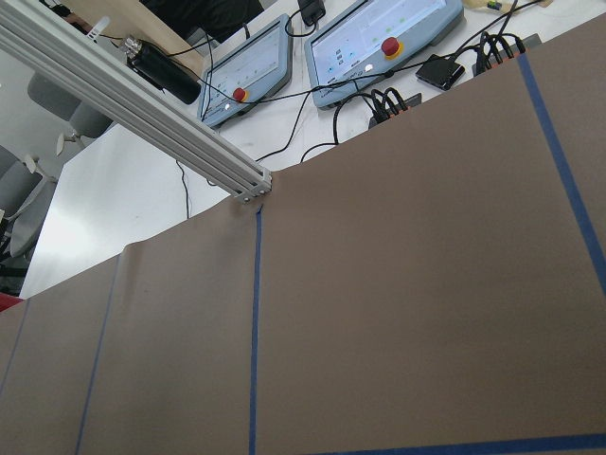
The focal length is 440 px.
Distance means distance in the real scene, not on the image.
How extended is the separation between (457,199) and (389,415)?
234 millimetres

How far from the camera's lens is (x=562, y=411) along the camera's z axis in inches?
13.48

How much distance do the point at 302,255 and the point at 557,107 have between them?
336 mm

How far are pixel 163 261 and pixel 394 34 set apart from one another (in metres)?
0.575

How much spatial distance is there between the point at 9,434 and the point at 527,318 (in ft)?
3.318

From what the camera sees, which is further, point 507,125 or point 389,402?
point 507,125

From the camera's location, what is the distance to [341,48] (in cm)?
84.8

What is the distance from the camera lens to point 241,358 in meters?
0.579

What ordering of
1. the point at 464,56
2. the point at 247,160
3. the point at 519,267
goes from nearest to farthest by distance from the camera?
the point at 519,267 → the point at 247,160 → the point at 464,56

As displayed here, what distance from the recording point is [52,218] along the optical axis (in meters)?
1.552

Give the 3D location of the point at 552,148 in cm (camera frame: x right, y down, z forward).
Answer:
(24.6, -7.7, 43.4)

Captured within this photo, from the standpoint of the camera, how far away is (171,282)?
0.749 metres

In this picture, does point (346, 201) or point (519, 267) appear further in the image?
point (346, 201)

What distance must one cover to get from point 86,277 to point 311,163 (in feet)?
2.019

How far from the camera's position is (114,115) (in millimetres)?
537

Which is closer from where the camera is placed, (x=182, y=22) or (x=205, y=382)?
(x=205, y=382)

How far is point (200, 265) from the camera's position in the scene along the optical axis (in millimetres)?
719

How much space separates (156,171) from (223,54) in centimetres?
37.0

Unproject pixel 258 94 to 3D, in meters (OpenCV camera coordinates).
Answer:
(-0.103, -0.294, 0.977)

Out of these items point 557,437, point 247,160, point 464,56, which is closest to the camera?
point 557,437

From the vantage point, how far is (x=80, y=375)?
0.816 metres

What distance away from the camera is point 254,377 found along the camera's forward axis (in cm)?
55.2

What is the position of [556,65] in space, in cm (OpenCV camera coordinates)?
(26.9, -17.1, 46.6)
